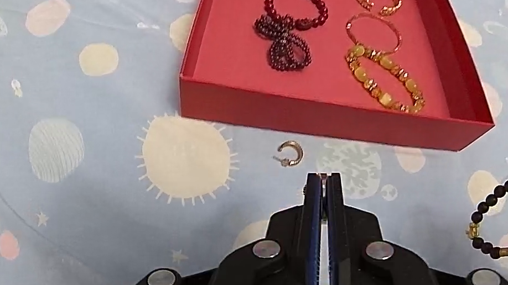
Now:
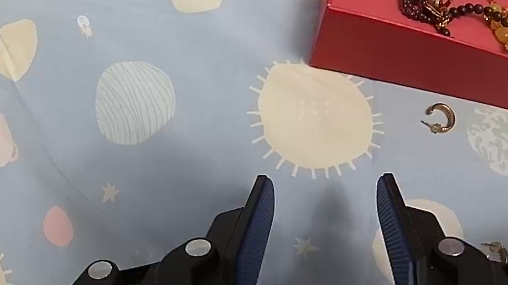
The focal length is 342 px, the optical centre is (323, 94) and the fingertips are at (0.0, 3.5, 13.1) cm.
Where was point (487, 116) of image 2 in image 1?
[337, 149]
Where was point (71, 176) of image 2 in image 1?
[15, 207]
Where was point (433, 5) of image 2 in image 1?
[296, 54]
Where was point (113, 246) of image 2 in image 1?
[49, 257]
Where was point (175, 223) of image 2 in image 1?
[91, 240]
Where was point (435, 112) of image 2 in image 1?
[285, 149]
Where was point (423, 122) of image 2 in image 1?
[274, 157]
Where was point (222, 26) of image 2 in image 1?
[117, 87]
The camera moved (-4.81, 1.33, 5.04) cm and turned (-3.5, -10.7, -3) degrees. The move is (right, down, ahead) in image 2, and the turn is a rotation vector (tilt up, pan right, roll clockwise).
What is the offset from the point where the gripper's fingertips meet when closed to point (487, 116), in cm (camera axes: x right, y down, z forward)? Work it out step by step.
Same point in image 1: (337, 149)
Lens distortion: too large to triangulate
Depth by eye ≈ 19.8 cm
Right of the camera ≈ 10.4 cm
Down from the camera ≈ 1.4 cm
Offset = (right, down, depth) - fingertips = (10.4, 1.4, 19.8) - (0.0, 3.5, 13.1) = (10.4, -2.1, 6.7) cm
Between the fingers? no
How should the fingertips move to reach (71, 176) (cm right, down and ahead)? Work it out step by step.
Same point in image 1: (15, 207)
Lens distortion: too large to triangulate
Depth by eye ≈ 12.8 cm
Right of the camera ≈ -12.2 cm
Down from the camera ≈ 3.9 cm
Offset = (right, down, depth) - fingertips = (-12.2, 3.9, 12.8) - (0.0, 3.5, 13.1) = (-12.2, 0.4, -0.3) cm
Between the fingers? no
